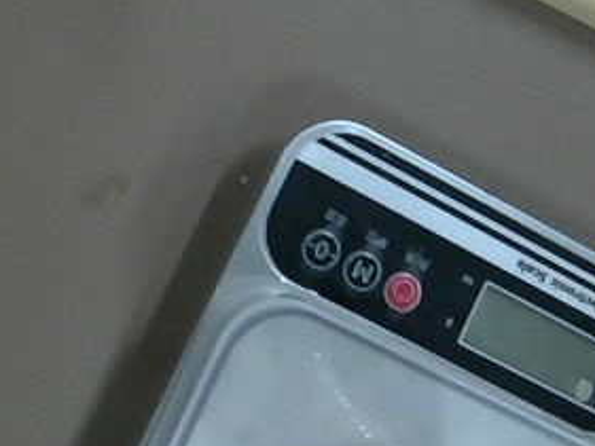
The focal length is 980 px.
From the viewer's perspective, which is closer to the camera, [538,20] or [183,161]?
[183,161]

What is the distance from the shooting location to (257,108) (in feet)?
1.014

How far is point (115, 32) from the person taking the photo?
0.960ft

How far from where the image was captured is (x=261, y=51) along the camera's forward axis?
1.009ft

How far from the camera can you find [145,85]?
0.975 feet

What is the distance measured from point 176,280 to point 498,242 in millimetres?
100

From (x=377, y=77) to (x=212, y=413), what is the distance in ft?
0.392

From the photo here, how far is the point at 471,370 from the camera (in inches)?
12.50

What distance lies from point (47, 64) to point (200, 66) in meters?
0.047

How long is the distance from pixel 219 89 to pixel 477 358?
0.115 meters

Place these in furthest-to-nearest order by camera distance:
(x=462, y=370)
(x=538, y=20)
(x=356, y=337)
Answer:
1. (x=538, y=20)
2. (x=462, y=370)
3. (x=356, y=337)

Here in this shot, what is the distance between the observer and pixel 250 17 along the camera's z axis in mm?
305

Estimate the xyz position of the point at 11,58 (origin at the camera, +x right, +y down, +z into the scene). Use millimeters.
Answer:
(-85, -49, 284)

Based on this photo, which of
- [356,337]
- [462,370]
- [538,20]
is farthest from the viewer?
[538,20]

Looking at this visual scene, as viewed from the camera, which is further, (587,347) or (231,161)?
(587,347)

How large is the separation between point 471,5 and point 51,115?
0.459 ft

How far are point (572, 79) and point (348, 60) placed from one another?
0.079m

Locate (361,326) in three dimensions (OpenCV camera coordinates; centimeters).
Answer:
(1.8, 3.0, 29.2)

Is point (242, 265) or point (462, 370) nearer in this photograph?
point (242, 265)

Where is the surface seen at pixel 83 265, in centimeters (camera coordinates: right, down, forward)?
(-6.5, 1.3, 29.7)

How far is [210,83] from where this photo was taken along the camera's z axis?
0.304 meters

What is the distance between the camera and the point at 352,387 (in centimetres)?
29.0

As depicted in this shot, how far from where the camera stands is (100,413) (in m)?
0.304
